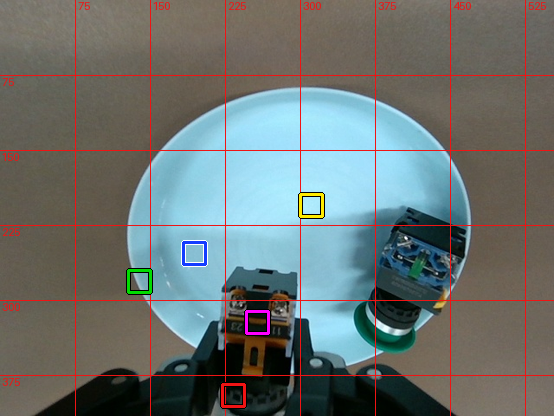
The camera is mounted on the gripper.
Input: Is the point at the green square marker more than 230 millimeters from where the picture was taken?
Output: no
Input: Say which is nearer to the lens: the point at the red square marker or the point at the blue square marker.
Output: the point at the red square marker
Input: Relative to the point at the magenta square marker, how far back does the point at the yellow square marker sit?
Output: around 57 millimeters
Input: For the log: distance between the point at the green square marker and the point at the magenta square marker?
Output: around 88 millimeters
